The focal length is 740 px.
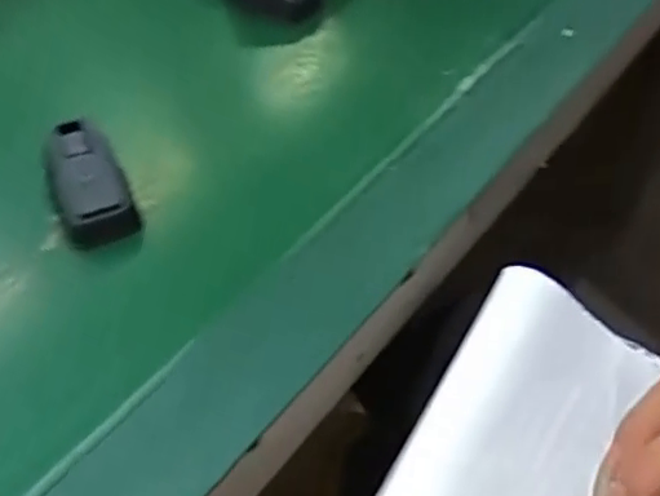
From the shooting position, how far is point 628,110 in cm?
125.2

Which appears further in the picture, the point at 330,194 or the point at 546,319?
the point at 330,194

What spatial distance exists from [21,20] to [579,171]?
969mm

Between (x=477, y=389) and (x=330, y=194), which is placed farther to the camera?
(x=330, y=194)

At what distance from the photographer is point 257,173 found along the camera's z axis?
1.092 meters

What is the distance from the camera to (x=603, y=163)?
1.360 meters

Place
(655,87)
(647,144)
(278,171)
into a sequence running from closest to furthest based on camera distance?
(278,171)
(655,87)
(647,144)

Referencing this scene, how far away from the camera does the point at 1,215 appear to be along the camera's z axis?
0.964 meters

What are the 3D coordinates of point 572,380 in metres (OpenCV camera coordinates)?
(0.121, 0.066, 0.376)

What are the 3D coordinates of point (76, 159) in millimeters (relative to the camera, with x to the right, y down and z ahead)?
(-140, -49, 404)

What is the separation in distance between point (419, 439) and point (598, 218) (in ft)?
4.112

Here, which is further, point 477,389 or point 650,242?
point 650,242

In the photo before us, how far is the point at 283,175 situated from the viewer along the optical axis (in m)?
1.069

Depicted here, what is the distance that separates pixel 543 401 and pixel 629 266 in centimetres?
139.0

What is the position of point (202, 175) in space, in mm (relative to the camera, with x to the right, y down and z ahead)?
(-190, -108, 1094)

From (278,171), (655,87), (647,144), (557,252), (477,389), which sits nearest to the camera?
(477,389)

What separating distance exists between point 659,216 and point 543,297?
51.58 inches

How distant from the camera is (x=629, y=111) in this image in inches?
49.55

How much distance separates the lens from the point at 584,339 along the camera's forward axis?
1.264 ft

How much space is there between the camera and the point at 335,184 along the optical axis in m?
1.066

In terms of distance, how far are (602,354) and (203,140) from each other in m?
0.767

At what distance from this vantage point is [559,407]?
0.370m

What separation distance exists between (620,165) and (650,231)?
27.3 centimetres
